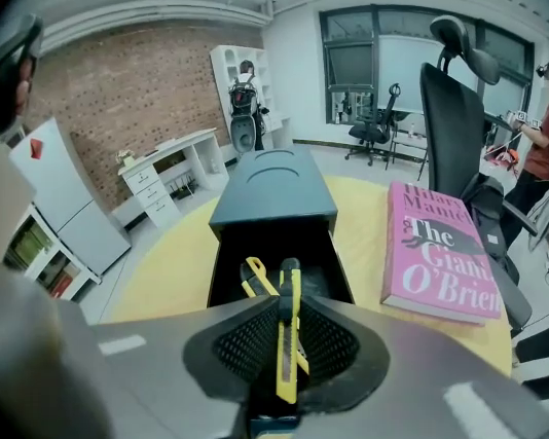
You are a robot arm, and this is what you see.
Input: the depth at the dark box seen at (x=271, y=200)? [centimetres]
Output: Along the camera's viewing axis, the dark box seen at (x=271, y=200) is 19.2cm out.
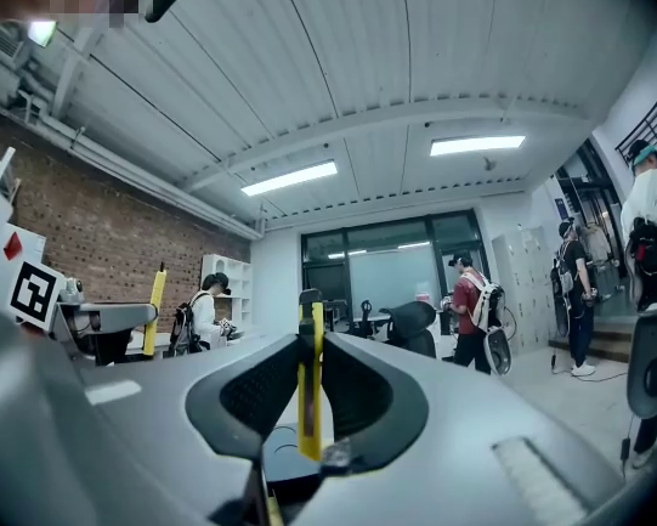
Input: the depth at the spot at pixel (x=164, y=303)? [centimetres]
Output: Along the camera's viewing axis, the spot at pixel (x=164, y=303) is 188.2cm out.
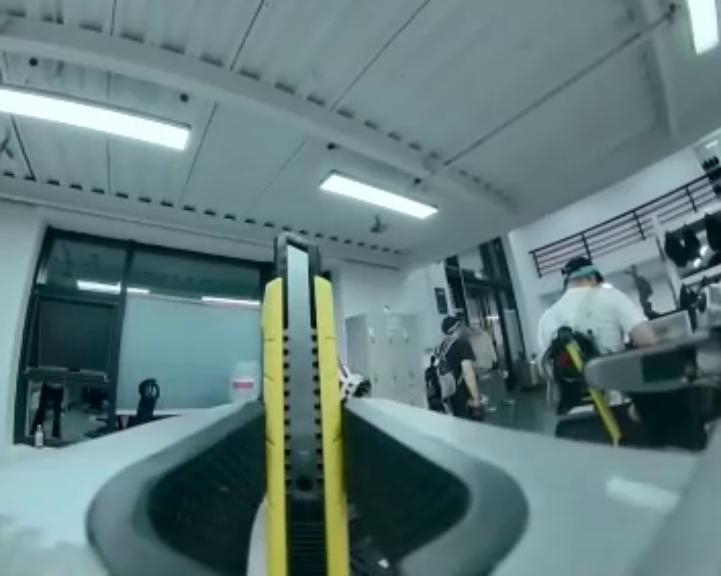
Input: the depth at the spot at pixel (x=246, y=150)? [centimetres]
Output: Along the camera's viewing axis, the spot at pixel (x=246, y=150) is 214.4cm out.
